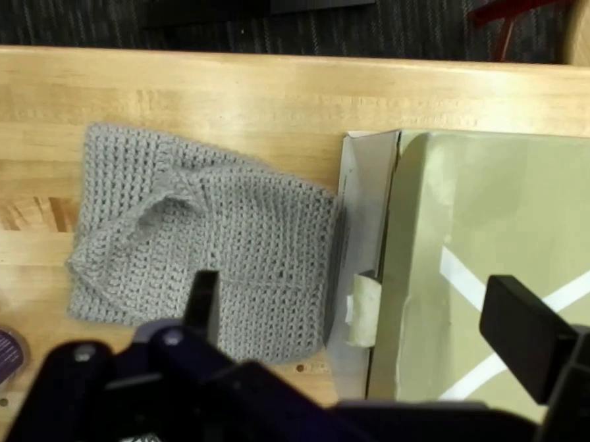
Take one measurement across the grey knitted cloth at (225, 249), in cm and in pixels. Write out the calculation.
Physical span ≈ 17.9 cm
Endpoints: (78, 227), (328, 265)
Span in pixels = √((328 - 78)² + (265 - 227)²) = 253 px
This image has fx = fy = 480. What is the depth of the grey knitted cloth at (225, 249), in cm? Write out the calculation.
Depth = focal length × physical span / span in pixels = 480 × 17.9 / 253 = 34.0 cm
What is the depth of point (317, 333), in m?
0.342
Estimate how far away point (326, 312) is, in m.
0.344
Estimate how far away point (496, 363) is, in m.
0.198
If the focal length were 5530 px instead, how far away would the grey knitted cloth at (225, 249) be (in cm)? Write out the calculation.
Depth = focal length × physical span / span in pixels = 5530 × 17.9 / 253 = 391.3 cm
